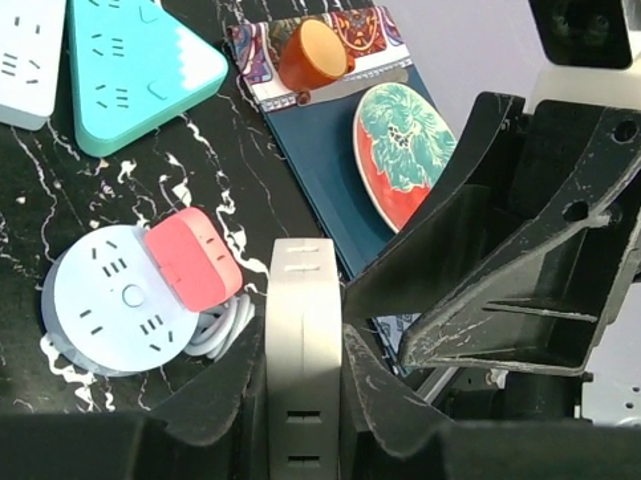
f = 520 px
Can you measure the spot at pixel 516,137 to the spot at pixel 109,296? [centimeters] 26.0 cm or so.
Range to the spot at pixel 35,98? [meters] I'd estimate 0.341 m.
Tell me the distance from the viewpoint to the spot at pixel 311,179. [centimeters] Roughly 52.9 cm.
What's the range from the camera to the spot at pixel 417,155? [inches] 25.9 in or so.
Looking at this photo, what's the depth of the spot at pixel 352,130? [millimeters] 562 mm, roughly.
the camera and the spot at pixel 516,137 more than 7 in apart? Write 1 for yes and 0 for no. 1
